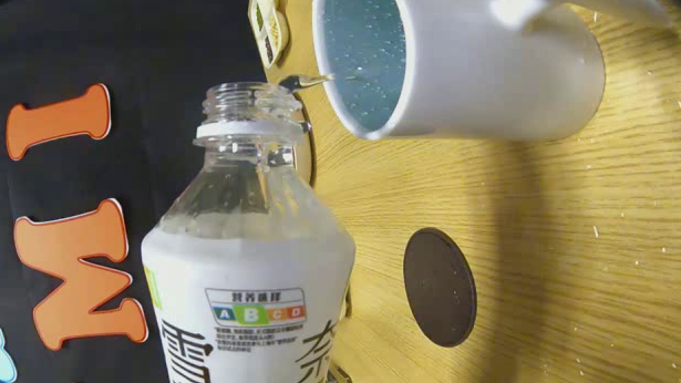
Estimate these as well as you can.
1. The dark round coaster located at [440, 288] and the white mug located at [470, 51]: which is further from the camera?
The dark round coaster
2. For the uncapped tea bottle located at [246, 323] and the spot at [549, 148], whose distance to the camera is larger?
The spot at [549, 148]
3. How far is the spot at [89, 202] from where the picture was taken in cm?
63.2 cm
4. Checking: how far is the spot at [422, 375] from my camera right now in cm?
29.0 cm
